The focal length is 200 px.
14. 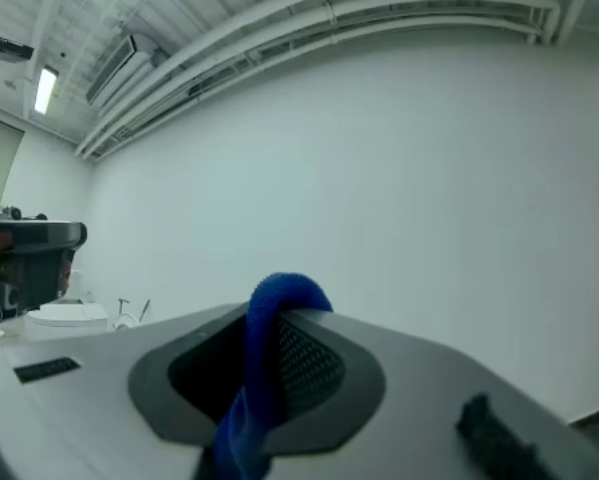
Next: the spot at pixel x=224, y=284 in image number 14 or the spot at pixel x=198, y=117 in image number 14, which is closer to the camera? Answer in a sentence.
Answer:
Between the spot at pixel x=224, y=284 in image number 14 and the spot at pixel x=198, y=117 in image number 14, the one that comes first in depth is the spot at pixel x=224, y=284 in image number 14.
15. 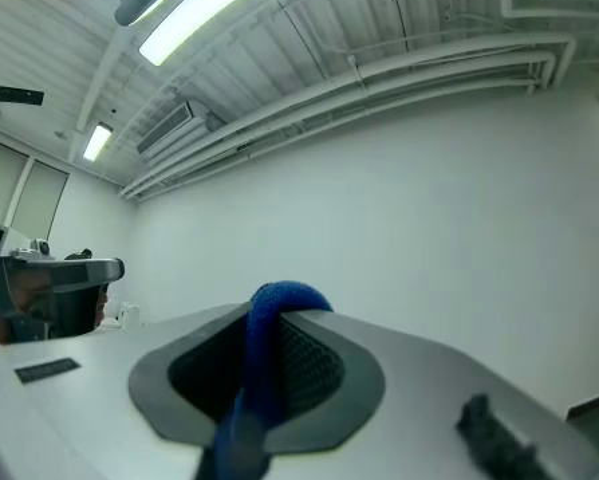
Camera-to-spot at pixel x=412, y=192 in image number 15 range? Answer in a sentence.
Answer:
The camera is separated from the spot at pixel x=412, y=192 in image number 15 by 1.14 m.
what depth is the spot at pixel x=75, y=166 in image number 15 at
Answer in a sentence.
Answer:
The depth of the spot at pixel x=75, y=166 in image number 15 is 1.98 m.
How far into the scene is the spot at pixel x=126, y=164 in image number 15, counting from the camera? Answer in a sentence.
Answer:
The camera depth at the spot at pixel x=126, y=164 in image number 15 is 2.12 m.
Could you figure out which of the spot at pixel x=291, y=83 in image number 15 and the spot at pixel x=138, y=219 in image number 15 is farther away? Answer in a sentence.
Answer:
Between the spot at pixel x=291, y=83 in image number 15 and the spot at pixel x=138, y=219 in image number 15, the greater distance from the camera belongs to the spot at pixel x=138, y=219 in image number 15.
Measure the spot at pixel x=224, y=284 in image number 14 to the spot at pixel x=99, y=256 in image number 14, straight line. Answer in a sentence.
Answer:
The segment joining the spot at pixel x=224, y=284 in image number 14 and the spot at pixel x=99, y=256 in image number 14 has a length of 2.00 m.
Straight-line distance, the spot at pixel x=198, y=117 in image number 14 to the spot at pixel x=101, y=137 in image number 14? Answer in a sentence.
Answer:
The real-world distance between the spot at pixel x=198, y=117 in image number 14 and the spot at pixel x=101, y=137 in image number 14 is approximately 1.73 m.
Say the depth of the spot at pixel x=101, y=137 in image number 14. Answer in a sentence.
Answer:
The spot at pixel x=101, y=137 in image number 14 sits 1.62 m from the camera.
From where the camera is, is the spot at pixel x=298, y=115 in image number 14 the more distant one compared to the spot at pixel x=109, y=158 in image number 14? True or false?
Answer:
false
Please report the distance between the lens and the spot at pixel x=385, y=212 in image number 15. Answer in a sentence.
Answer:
The camera depth at the spot at pixel x=385, y=212 in image number 15 is 1.20 m.
